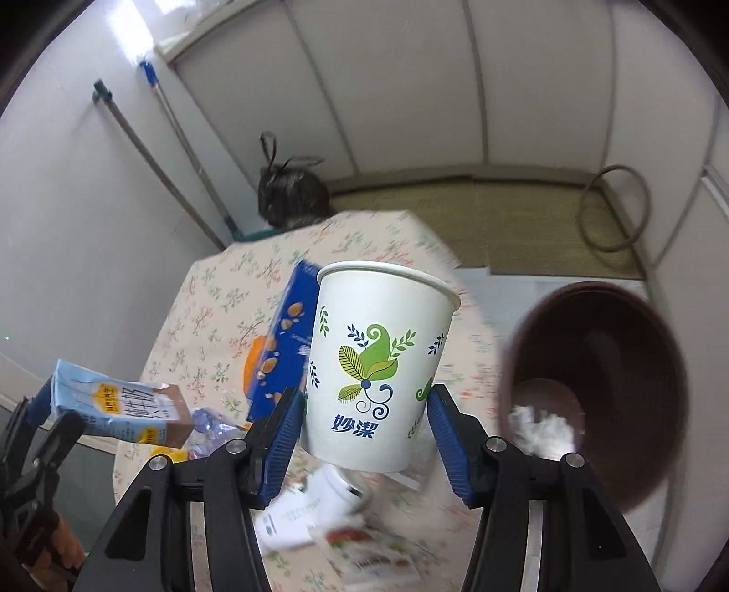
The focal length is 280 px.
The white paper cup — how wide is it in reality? It measures about 1.7 in.
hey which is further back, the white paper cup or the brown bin The brown bin is further away.
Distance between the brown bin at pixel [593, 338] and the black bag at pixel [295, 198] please Best guess: 29.0 in.
